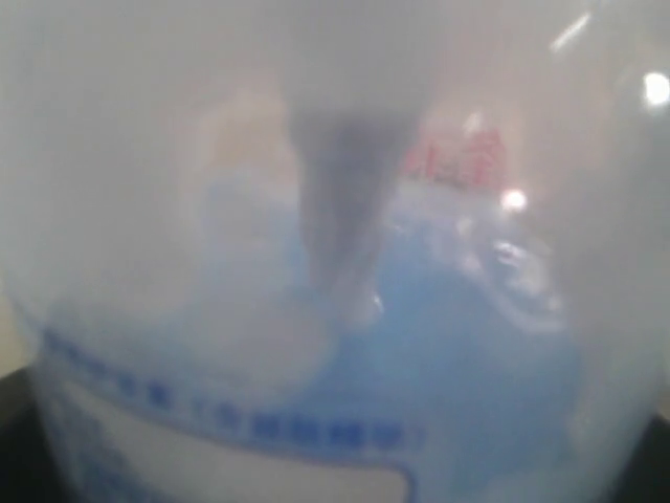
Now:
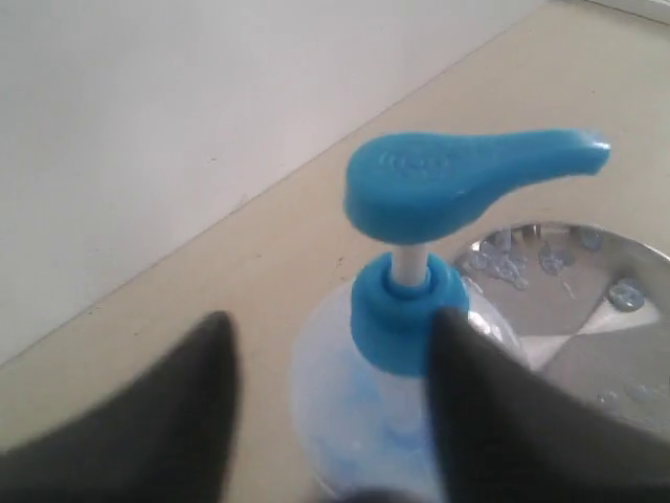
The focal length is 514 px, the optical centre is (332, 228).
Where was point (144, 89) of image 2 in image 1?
out of view
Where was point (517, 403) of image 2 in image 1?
on the gripper
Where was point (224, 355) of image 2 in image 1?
on the gripper
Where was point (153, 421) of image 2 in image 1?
on the gripper
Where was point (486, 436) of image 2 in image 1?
on the gripper
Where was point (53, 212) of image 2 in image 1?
out of view
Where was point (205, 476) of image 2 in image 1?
on the gripper
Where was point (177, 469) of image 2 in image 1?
on the gripper
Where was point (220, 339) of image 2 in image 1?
on the gripper
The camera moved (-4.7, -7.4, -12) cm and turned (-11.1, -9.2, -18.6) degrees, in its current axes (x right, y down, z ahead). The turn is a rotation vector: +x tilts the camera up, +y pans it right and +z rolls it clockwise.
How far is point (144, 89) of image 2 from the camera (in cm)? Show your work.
Same point in image 1: out of view, so can't triangulate
Depth: about 39.2 cm
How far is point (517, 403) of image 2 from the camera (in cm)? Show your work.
Same point in image 1: it moves with the camera, so can't triangulate
Depth: about 7.2 cm
